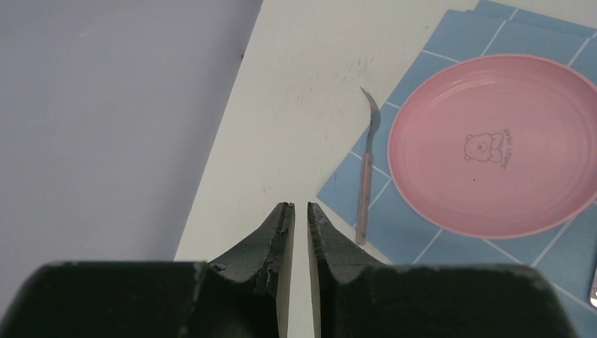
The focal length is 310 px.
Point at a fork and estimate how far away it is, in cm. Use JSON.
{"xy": [365, 190], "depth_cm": 40.2}
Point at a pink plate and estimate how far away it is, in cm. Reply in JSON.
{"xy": [493, 141], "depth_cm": 33.7}
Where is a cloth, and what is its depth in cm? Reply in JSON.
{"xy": [422, 236], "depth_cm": 35.5}
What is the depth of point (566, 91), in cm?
31.2
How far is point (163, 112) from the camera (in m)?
0.571
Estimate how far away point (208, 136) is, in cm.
65.8
